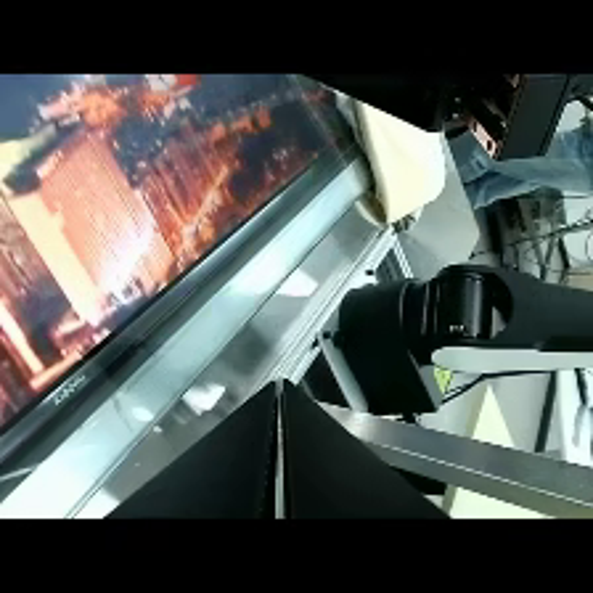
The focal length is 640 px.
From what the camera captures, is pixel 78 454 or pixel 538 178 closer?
pixel 78 454

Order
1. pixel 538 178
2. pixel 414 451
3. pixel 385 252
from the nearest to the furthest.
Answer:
pixel 414 451, pixel 385 252, pixel 538 178

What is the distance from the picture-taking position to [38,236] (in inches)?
16.13

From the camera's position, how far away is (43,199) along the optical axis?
0.417 meters

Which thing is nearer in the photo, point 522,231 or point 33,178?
point 33,178

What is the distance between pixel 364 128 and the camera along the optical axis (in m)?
0.756

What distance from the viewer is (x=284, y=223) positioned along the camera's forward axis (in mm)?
632

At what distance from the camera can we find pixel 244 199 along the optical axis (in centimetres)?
58.8

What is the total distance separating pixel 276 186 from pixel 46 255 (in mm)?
279

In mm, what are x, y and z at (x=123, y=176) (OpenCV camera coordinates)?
(-114, -98, 475)

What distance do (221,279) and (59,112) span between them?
0.184m

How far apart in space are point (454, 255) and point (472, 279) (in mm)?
407

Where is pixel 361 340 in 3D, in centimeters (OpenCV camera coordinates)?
(8.3, 3.3, 62.3)

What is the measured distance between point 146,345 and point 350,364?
0.245 metres

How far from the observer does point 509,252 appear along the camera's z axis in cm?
342.2

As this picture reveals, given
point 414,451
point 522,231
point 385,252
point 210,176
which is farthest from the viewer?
point 522,231

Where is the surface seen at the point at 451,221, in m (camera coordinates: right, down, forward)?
(0.273, -0.134, 0.994)

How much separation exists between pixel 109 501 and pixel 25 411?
8.3 centimetres

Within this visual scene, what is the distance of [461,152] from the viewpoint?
2.037 metres

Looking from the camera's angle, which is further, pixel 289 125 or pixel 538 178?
pixel 538 178

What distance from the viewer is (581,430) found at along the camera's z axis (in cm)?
147.5

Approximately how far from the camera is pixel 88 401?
0.421 m

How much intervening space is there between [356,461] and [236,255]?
447 millimetres
